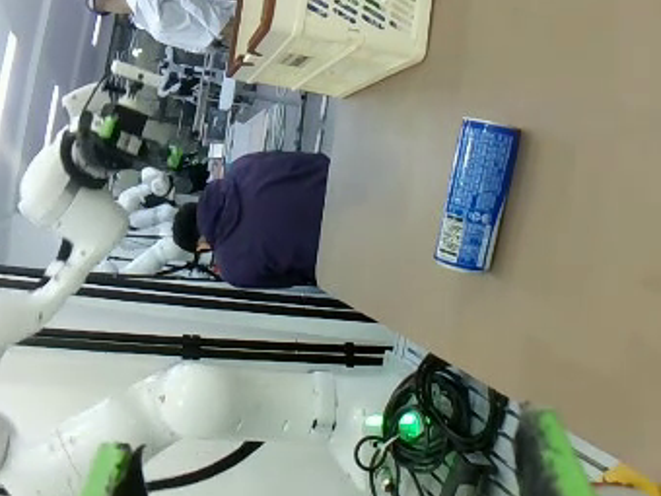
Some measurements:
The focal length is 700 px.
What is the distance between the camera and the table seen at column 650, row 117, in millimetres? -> 426
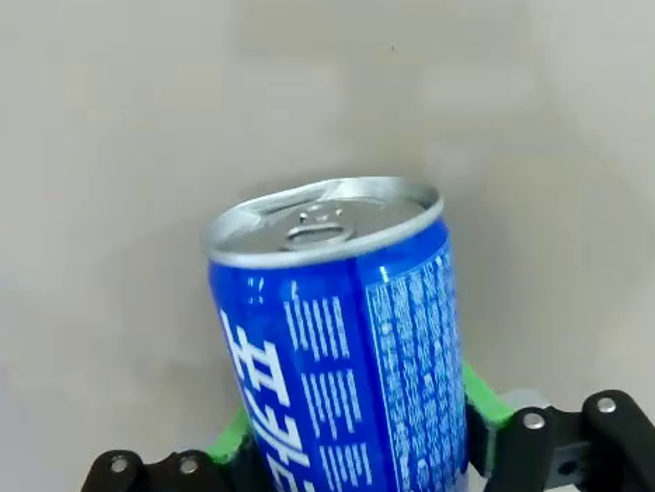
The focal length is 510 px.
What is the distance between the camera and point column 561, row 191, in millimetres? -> 134
